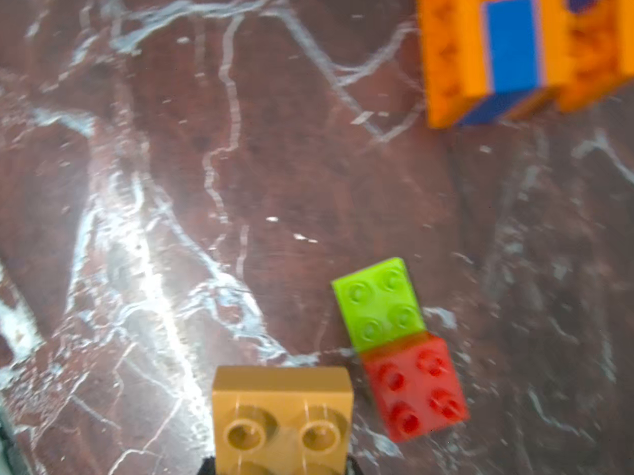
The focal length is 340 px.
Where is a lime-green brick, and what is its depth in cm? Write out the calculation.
Position in the image: (374, 292)
Edge pixels: (343, 317), (414, 292)
Size in the image = sqrt((414 - 343)^2 + (317 - 292)^2) = 75 px
Real size: about 3.3 cm
Distance = focal length * real size / size in the image = 340 * 3.3 / 75 = 15.0 cm
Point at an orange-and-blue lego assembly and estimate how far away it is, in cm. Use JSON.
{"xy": [519, 43], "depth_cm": 12.7}
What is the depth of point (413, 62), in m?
0.159
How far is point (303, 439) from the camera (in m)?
0.076
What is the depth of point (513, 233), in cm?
15.9
